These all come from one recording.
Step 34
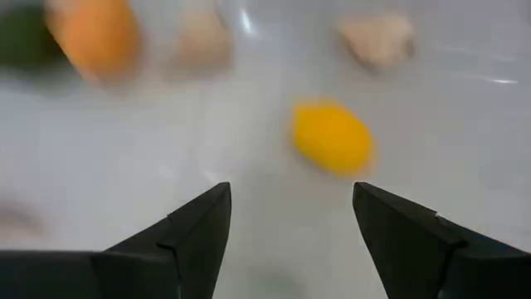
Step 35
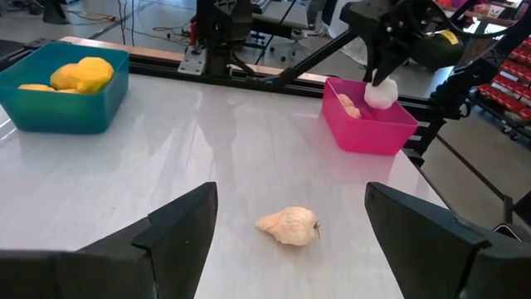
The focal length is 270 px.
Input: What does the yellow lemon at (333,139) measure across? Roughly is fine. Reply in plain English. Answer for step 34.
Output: For the yellow lemon at (333,139), the width is 6 centimetres.
